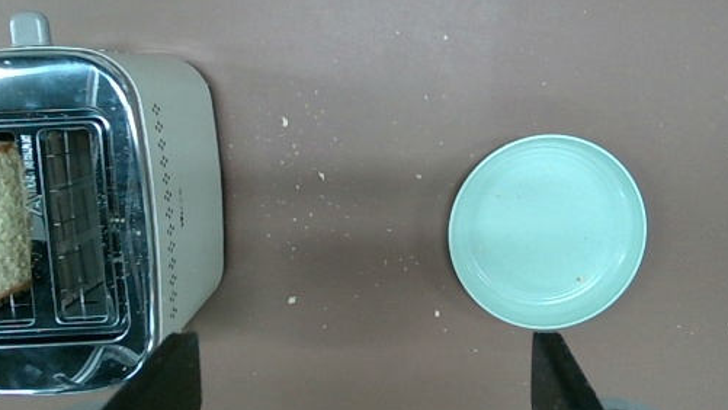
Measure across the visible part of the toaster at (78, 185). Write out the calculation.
True span ~ 24.5 cm
Edges: (73, 48), (86, 390)
Apparent span = sqrt((86 - 73)**2 + (390 - 48)**2) = 342 px
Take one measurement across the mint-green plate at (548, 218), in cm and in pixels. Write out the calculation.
True span ~ 19.8 cm
Edges: (449, 232), (645, 232)
Apparent span = 645 - 449 = 196 px
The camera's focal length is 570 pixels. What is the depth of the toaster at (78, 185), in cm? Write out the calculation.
Depth = focal length * true span / apparent span = 570 * 24.5 / 342 = 40.8 cm
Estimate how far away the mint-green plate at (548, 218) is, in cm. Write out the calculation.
Depth = focal length * true span / apparent span = 570 * 19.8 / 196 = 57.6 cm
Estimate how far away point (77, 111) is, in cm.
38.0
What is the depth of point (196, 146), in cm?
49.3
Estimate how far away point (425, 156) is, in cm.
57.2
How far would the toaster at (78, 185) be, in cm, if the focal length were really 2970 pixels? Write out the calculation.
Depth = focal length * true span / apparent span = 2970 * 24.5 / 342 = 212.8 cm
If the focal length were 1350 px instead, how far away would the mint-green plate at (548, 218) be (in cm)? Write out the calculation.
Depth = focal length * true span / apparent span = 1350 * 19.8 / 196 = 136.4 cm
